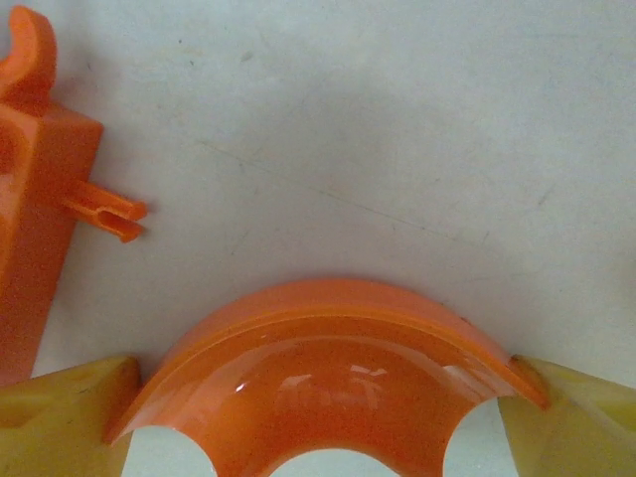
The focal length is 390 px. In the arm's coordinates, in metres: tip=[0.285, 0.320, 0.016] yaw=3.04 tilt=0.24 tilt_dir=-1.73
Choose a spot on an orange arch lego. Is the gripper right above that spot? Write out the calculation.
Orange arch lego: pixel (354, 365)
Where the gripper would land: (321, 378)
Offset right in the image ≈ 0.006 m
Offset up in the image ≈ 0.009 m
Image right, in the arm's axes = (cos(yaw), sin(yaw)) = (cos(3.04), sin(3.04)) = (-0.995, 0.101)
Image up, in the arm's axes = (-sin(yaw), cos(yaw)) = (-0.101, -0.995)
Move = offset right × image right + offset up × image up = 0.006 × (-0.995, 0.101) + 0.009 × (-0.101, -0.995) = (-0.007, -0.008) m
Target = tip + move = (0.285, 0.320) + (-0.007, -0.008) = (0.278, 0.312) m
Distance to move = √((-0.007)² + (-0.008)²) = 0.011 m
Lined up (within 0.02 m)? 0.011 < 0.02, so yes
